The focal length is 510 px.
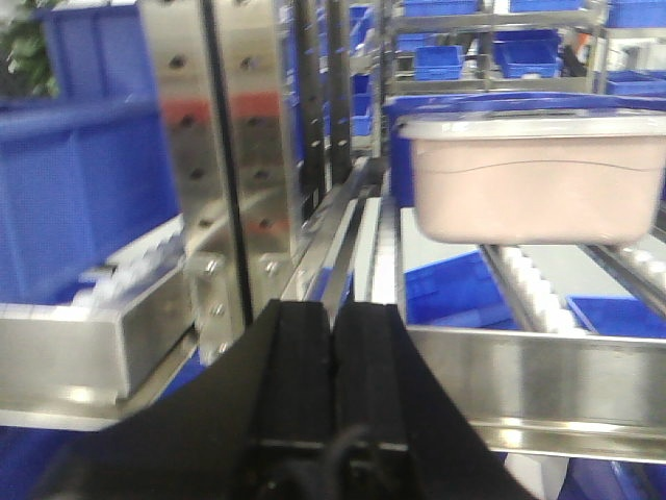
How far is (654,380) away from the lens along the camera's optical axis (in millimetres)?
364

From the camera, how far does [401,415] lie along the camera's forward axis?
7.6 cm

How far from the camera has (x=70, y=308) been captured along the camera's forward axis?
41.1 centimetres

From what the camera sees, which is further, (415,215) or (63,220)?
(415,215)

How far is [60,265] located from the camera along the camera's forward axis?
1.611 ft

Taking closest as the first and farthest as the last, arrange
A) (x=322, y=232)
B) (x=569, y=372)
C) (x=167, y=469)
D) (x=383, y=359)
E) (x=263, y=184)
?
(x=167, y=469) < (x=383, y=359) < (x=569, y=372) < (x=263, y=184) < (x=322, y=232)

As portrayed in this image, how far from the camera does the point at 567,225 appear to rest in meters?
0.625

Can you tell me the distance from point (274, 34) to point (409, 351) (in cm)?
36.0

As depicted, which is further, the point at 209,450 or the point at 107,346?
the point at 107,346

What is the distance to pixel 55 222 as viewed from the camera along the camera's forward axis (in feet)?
1.556

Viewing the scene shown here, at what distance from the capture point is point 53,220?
1.546ft

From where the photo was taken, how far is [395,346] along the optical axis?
96 millimetres

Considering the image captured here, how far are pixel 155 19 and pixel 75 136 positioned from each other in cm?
12.5

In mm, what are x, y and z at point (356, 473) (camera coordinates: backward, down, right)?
(-69, 33, 5)

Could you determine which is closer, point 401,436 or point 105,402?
point 401,436

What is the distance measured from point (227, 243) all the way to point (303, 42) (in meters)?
0.443

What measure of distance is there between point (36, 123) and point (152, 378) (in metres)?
0.232

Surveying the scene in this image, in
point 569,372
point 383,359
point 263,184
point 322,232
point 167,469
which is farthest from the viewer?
point 322,232

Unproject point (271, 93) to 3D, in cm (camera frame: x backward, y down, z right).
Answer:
(-41.7, -10.8, -4.0)

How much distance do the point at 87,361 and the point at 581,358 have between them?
0.369 meters

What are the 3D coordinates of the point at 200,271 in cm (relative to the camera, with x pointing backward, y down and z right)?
(-51.4, 4.4, -12.1)

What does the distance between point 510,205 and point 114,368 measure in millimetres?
465

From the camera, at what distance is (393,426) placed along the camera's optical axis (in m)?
0.074
